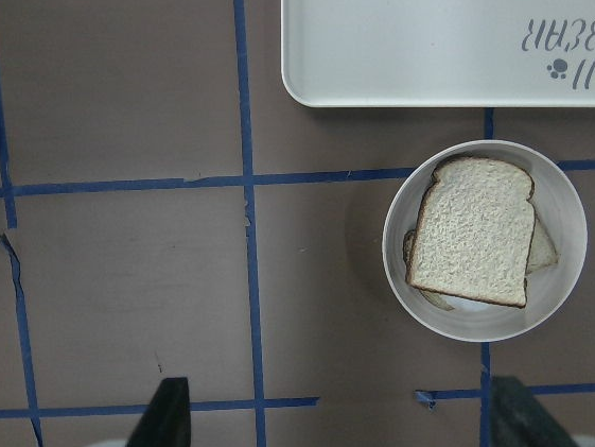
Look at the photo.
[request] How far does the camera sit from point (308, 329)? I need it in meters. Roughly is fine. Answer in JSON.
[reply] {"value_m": 0.51}
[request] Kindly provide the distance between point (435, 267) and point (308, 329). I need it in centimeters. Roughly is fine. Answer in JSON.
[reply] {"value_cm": 14}
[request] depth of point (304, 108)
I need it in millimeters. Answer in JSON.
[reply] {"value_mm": 478}
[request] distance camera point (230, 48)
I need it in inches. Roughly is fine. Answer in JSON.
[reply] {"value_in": 18}
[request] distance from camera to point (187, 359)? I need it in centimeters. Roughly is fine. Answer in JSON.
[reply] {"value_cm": 51}
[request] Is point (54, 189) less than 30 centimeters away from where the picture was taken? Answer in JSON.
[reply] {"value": false}
